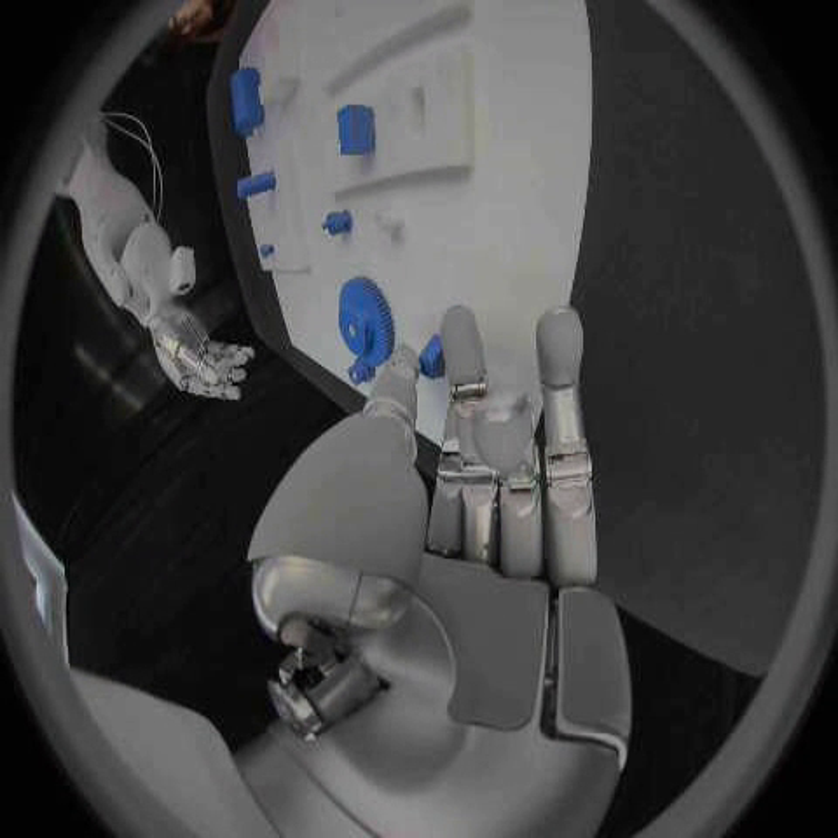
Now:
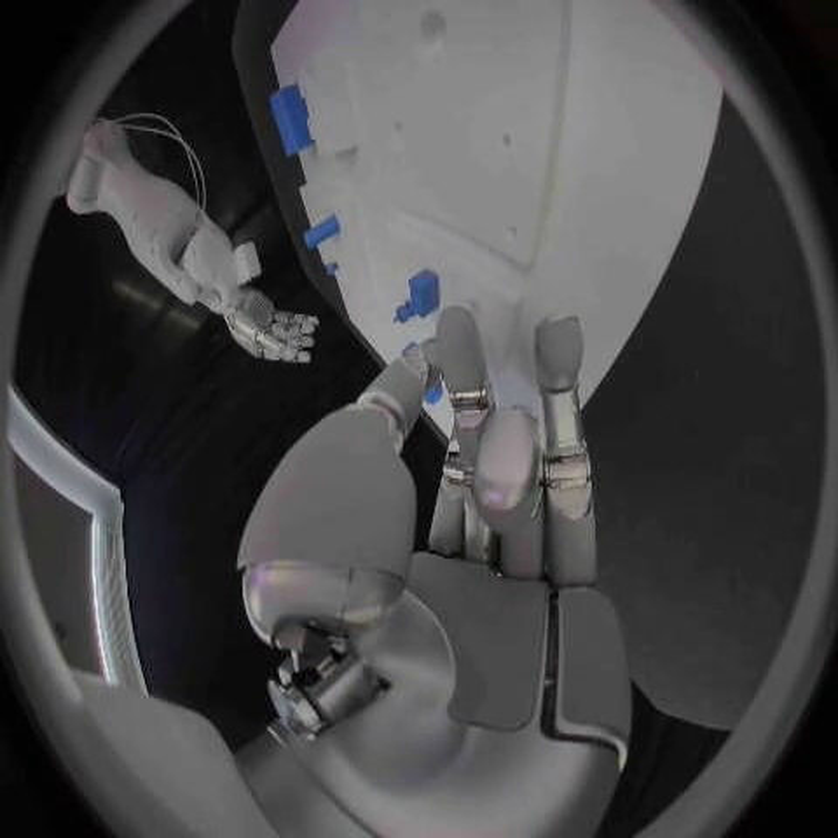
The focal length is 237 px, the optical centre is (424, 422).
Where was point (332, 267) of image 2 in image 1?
[267, 254]
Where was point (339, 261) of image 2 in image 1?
[275, 242]
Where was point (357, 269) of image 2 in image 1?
[289, 240]
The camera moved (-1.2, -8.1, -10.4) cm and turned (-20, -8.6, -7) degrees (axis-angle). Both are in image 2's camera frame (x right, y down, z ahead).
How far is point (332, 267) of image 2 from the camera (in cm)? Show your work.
Same point in image 1: (267, 254)
Lens distortion: too large to triangulate
Depth by eye ≈ 25.9 cm
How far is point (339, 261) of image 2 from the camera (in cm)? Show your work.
Same point in image 1: (275, 242)
Lens distortion: too large to triangulate
Depth by eye ≈ 26.5 cm
